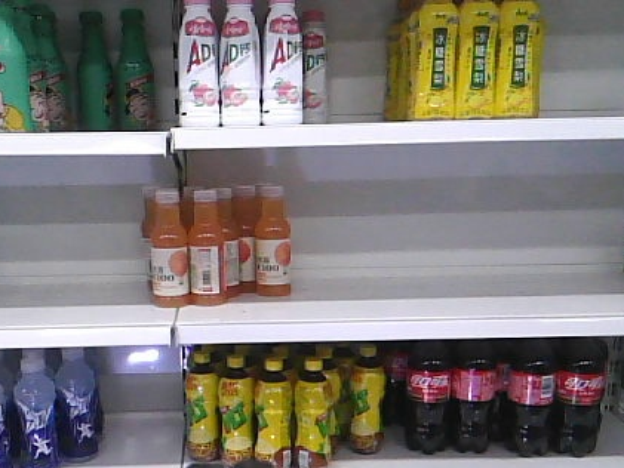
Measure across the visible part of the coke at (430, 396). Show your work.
Real span ≈ 5.9 cm
Edge pixels: (407, 395), (447, 398)
Span in pixels = √((447 - 407)² + (398 - 395)²) = 40 px
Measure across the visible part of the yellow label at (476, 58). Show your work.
Real span ≈ 4.8 cm
Edge pixels: (459, 58), (496, 60)
Span in pixels = √((496 - 459)² + (60 - 58)²) = 37 px
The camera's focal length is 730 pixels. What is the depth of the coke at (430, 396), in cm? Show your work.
Depth = focal length · real span / span in pixels = 730 · 5.9 / 40 = 107.7 cm
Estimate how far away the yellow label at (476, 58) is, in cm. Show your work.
Depth = focal length · real span / span in pixels = 730 · 4.8 / 37 = 94.7 cm
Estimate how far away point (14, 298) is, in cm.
137.7
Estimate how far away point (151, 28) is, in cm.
112.5
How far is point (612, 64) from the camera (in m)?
1.157
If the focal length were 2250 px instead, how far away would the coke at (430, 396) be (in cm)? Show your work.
Depth = focal length · real span / span in pixels = 2250 · 5.9 / 40 = 331.9 cm
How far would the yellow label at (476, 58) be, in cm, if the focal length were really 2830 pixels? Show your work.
Depth = focal length · real span / span in pixels = 2830 · 4.8 / 37 = 367.1 cm
